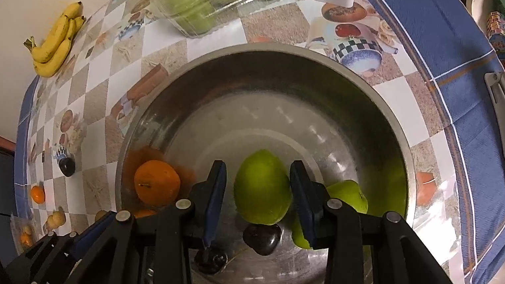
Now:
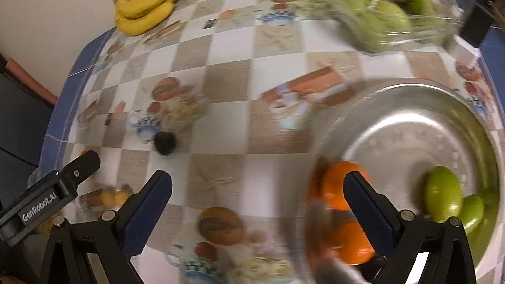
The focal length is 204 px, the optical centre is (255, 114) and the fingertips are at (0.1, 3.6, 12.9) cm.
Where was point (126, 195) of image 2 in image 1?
[59, 215]
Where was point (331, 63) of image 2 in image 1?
[160, 61]
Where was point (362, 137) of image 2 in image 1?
[180, 129]
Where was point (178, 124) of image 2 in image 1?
[73, 149]
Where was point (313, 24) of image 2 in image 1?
[153, 26]
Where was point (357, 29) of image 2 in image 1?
[176, 18]
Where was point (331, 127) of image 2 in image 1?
[134, 128]
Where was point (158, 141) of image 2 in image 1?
[61, 166]
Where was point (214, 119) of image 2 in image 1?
[89, 139]
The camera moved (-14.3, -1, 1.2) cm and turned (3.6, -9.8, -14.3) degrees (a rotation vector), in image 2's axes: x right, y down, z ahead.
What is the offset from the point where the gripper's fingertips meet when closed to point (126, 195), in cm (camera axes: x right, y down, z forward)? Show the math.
In image 1: (59, 215)
Lens distortion: too large to triangulate
Estimated depth: about 20.4 cm
Right of the camera: about -16.4 cm
Down from the camera: about 10.3 cm
From the fingertips = (right, down, depth) - fingertips = (-16.4, 10.3, 20.4) - (0.1, 3.6, 12.9) = (-16.5, 6.7, 7.5) cm
Between the fingers? no
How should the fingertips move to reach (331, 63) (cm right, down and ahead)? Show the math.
In image 1: (160, 61)
Lens distortion: too large to triangulate
Estimated depth: about 21.9 cm
Right of the camera: about 8.7 cm
Down from the camera: about -5.8 cm
From the fingertips = (right, down, depth) - fingertips = (8.7, -5.8, 21.9) - (0.1, 3.6, 12.9) = (8.6, -9.4, 9.0) cm
Between the fingers? no
